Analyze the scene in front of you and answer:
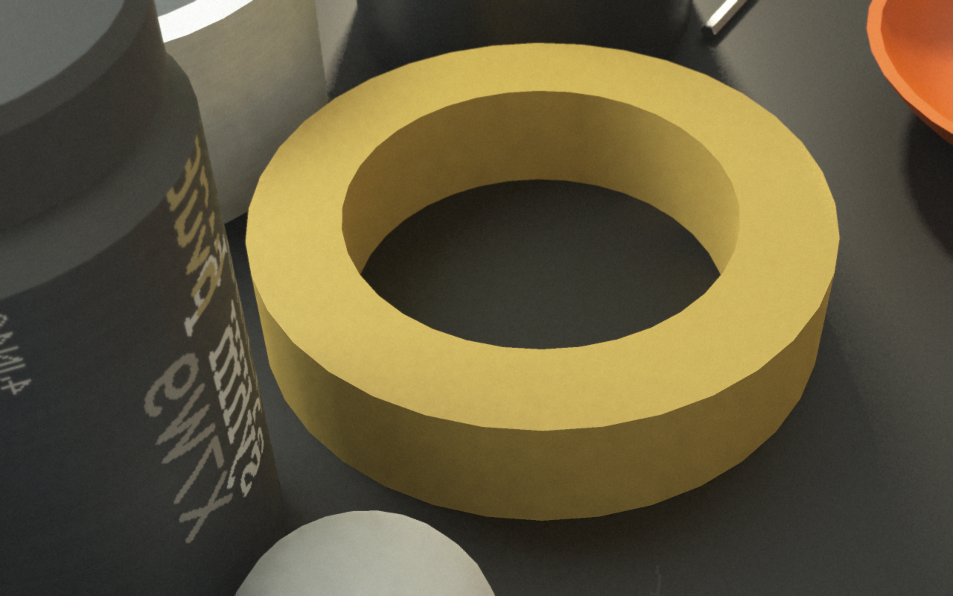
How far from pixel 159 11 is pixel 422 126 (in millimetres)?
102

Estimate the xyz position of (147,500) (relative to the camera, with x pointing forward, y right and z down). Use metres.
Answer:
(0.177, -0.044, 0.027)

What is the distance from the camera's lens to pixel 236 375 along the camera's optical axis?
18.7 centimetres

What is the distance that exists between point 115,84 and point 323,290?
0.317ft

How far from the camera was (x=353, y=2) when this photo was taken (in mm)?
355

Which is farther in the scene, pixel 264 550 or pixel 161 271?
pixel 264 550

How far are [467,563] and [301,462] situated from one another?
64mm

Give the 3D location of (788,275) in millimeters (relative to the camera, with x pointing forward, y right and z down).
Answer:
(238, 56, -4)

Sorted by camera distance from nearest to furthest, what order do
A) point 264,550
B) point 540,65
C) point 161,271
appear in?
point 161,271, point 264,550, point 540,65

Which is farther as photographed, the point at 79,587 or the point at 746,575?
the point at 746,575

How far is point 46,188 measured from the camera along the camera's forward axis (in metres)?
0.143

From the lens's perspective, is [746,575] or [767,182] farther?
[767,182]

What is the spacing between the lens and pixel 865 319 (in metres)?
0.263

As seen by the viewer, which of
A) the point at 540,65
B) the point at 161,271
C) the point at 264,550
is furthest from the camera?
the point at 540,65

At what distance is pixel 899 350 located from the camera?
0.257 m

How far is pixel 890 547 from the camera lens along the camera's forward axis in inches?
8.83

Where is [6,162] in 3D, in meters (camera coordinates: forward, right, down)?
(0.138, -0.049, -0.014)

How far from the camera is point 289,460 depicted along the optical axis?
9.53 inches

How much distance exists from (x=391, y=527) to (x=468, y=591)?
0.54 inches

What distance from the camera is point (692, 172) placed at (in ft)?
0.898

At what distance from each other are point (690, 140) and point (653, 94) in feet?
0.051

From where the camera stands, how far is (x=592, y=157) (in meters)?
0.291

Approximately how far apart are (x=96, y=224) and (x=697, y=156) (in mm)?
150
